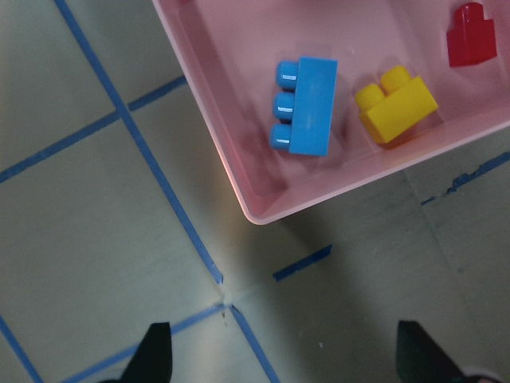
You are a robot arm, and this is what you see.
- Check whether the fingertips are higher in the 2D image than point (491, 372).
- yep
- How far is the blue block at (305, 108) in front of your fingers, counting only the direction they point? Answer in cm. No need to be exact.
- 23 cm
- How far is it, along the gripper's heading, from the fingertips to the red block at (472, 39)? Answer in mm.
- 237 mm
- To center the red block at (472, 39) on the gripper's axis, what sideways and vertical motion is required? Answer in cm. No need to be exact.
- 21 cm right, 19 cm up
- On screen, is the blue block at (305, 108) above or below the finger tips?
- above
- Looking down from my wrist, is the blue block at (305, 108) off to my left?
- nope
